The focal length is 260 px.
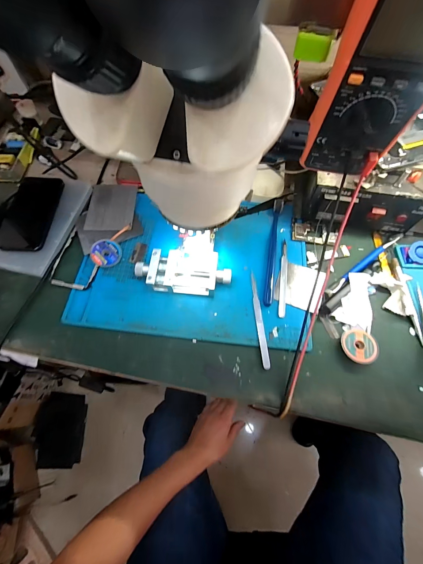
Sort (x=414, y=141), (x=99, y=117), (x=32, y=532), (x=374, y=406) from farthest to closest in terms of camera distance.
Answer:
(x=32, y=532), (x=414, y=141), (x=374, y=406), (x=99, y=117)

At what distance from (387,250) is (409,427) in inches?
9.63

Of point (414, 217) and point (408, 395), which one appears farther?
point (414, 217)

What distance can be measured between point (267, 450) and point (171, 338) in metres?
0.826

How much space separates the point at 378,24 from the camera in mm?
186

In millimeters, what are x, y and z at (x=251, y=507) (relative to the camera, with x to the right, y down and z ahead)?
(128, 728, 880)

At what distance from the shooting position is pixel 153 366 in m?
0.351

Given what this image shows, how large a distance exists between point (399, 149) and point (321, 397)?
1.135 feet

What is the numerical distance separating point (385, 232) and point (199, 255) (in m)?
0.307

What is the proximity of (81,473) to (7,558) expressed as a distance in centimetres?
24.4

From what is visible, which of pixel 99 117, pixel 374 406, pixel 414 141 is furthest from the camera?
pixel 414 141

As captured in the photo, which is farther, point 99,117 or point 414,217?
point 414,217

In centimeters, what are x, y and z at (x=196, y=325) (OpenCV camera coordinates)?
(-2.1, 6.0, 36.9)

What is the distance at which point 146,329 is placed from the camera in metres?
0.368

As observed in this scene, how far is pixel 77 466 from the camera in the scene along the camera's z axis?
36.13 inches

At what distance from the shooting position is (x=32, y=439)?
935 mm

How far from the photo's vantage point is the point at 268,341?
0.361 metres

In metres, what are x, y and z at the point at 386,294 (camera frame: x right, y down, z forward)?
(0.252, 0.018, 0.390)

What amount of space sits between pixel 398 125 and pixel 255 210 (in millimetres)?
225

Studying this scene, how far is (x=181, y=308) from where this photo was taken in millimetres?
379

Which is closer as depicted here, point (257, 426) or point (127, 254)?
point (127, 254)

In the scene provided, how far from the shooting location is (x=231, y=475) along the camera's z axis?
0.919 m

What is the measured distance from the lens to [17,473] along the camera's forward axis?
845 millimetres
